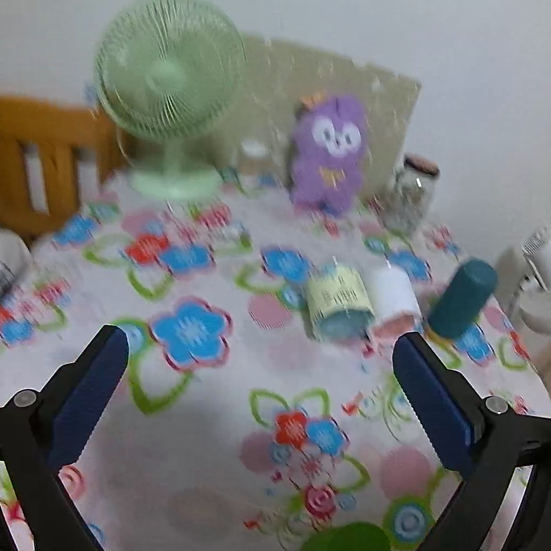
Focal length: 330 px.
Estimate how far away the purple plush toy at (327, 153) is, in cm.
61.5
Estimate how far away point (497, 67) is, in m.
0.521
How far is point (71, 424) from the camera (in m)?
0.065
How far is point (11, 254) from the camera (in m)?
0.526
